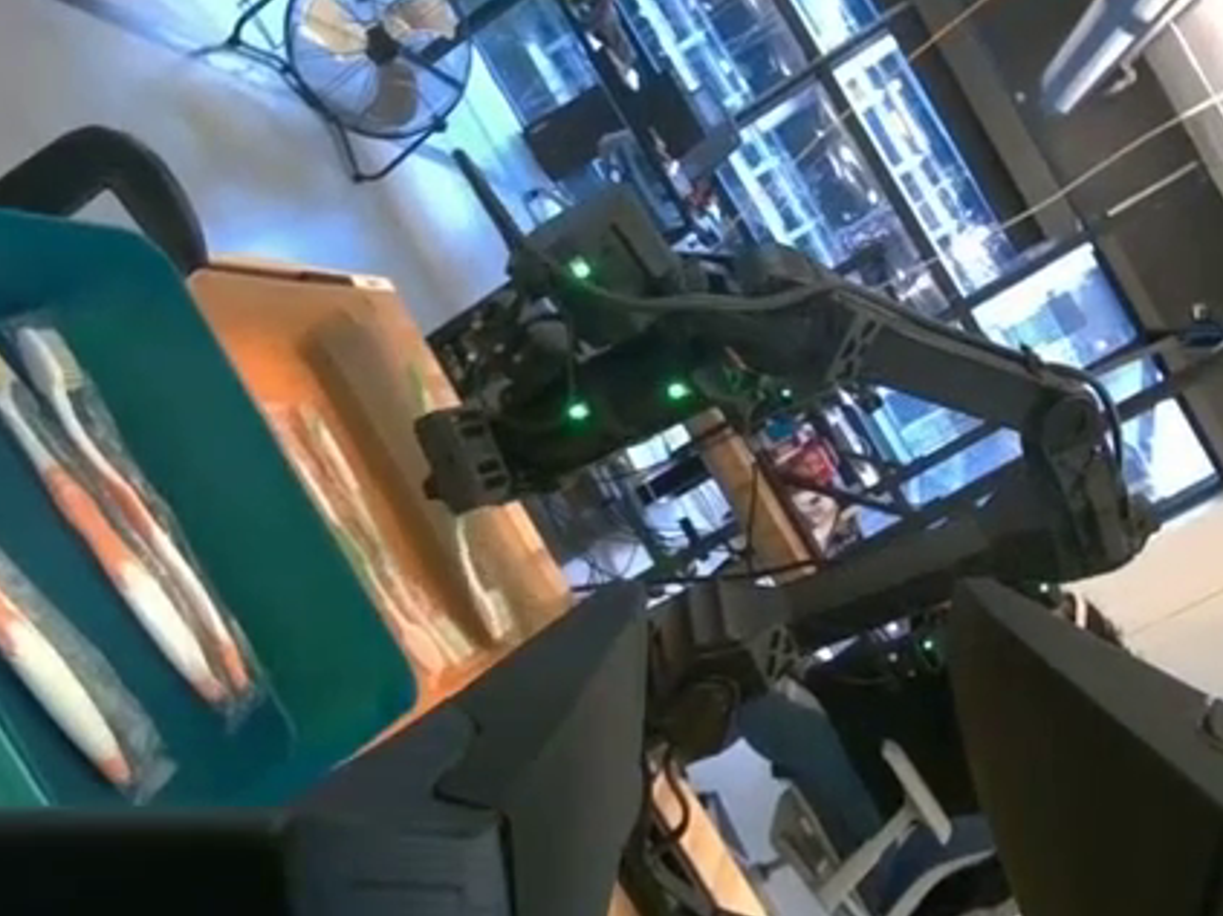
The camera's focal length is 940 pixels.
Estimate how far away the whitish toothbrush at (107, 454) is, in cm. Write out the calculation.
Actual size ≈ 18.3 cm
Endpoints: (29, 330), (250, 683)
Size in the image = √((250 - 29)² + (683 - 330)²) = 416 px
Depth = focal length · actual size / size in the image = 940 · 18.3 / 416 = 41.4 cm
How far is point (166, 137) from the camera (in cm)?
220.8
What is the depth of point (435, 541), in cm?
63.0
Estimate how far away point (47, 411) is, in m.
0.399
